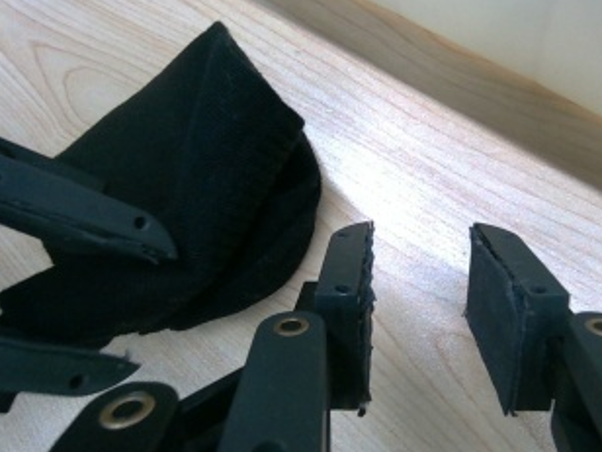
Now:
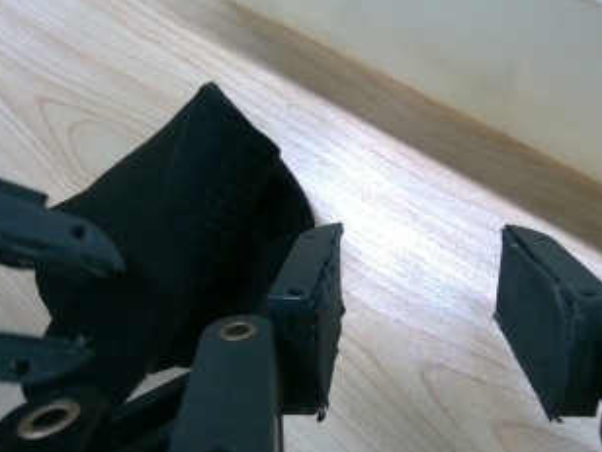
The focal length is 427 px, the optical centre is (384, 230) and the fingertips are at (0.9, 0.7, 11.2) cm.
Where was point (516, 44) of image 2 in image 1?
out of view
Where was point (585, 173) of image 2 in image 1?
out of view
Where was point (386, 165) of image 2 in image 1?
[402, 116]
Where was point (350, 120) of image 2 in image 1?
[364, 68]
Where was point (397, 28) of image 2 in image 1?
out of view
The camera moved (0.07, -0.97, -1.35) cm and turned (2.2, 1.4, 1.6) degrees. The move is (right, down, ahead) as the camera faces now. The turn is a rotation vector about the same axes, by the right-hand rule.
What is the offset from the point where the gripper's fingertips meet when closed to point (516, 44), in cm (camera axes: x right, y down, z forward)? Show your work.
Same point in image 1: out of view, so can't triangulate
Depth by eye ~ 11.2 cm
Right of the camera = (x - centre x) * depth / focal length = (516 - 384) * 11.2 / 427 = 3.5 cm
Down from the camera = (y - centre y) * depth / focal length = (44 - 230) * 11.2 / 427 = -4.9 cm
From the fingertips = (right, down, depth) - fingertips = (3.5, -4.9, 11.2) - (0.9, 0.7, 11.2) = (2.6, -5.6, 0.0) cm
Between the fingers? no
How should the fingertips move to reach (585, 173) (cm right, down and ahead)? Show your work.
Same point in image 1: out of view, so can't triangulate
Depth by eye ~ 14.8 cm
Right of the camera = (x - centre x) * depth / focal length = (585 - 384) * 14.8 / 427 = 7.0 cm
Down from the camera = (y - centre y) * depth / focal length = (173 - 230) * 14.8 / 427 = -2.0 cm
From the fingertips = (right, down, depth) - fingertips = (7.0, -2.0, 14.8) - (0.9, 0.7, 11.2) = (6.1, -2.7, 3.6) cm
Between the fingers? no
